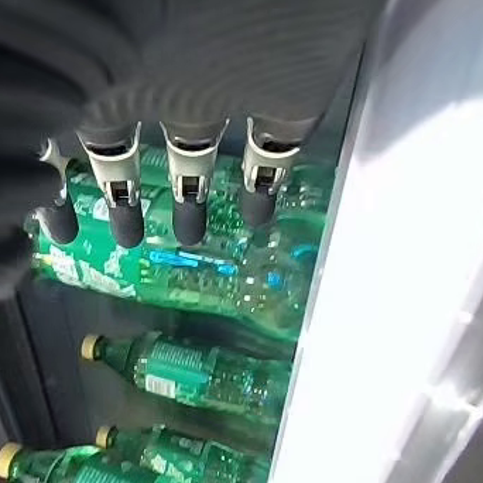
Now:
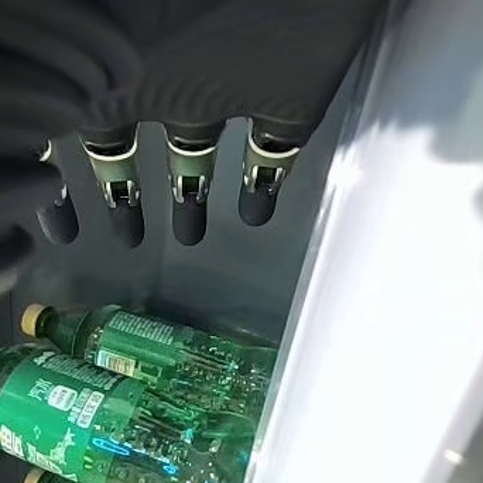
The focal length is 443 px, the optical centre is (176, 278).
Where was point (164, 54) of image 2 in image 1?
on the gripper
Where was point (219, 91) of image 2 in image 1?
on the gripper
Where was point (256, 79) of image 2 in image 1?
on the gripper
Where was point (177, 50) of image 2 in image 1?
on the gripper
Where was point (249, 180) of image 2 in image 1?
on the gripper
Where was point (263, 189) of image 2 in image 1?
on the gripper
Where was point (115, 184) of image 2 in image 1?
on the gripper
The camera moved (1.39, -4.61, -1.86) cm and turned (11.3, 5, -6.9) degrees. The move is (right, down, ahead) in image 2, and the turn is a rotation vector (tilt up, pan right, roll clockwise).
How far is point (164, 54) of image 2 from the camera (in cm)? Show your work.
In image 1: it moves with the camera, so can't triangulate
Estimated depth: about 6.2 cm
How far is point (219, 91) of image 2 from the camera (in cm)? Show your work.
In image 1: it moves with the camera, so can't triangulate
Estimated depth: about 7.1 cm
